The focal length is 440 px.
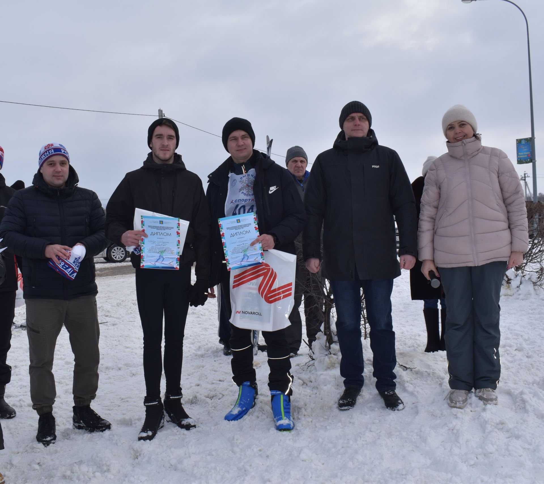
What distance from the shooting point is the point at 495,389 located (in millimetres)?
3055

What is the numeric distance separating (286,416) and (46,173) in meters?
2.46

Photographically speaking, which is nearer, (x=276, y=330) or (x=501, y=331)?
(x=276, y=330)

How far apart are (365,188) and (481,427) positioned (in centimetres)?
174

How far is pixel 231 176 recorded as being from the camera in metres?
3.31

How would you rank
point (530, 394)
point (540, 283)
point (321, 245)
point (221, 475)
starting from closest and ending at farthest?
point (221, 475) < point (530, 394) < point (321, 245) < point (540, 283)

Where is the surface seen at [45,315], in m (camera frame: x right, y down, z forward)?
(-1.62, 0.52, 3.11)

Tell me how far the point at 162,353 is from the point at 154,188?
2.39 m

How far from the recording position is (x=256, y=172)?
10.6 ft

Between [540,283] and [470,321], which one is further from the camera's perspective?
[540,283]

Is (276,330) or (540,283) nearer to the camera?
(276,330)

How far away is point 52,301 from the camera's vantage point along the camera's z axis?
3.14 m

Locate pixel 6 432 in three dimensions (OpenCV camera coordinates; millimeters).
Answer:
(-1954, 1401, 3211)

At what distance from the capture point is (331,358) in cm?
396

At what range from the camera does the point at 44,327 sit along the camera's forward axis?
10.2 ft

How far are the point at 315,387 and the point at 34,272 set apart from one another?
2.32 metres

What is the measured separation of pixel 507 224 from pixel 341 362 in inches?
61.5

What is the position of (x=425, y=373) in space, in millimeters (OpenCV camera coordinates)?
(1251, 1068, 3549)

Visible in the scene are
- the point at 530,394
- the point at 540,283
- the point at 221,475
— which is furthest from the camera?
the point at 540,283

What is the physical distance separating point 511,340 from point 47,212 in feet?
14.2

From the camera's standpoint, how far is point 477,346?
3.10 m

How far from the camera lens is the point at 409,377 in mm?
3514

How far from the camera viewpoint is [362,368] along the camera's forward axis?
3.35 metres
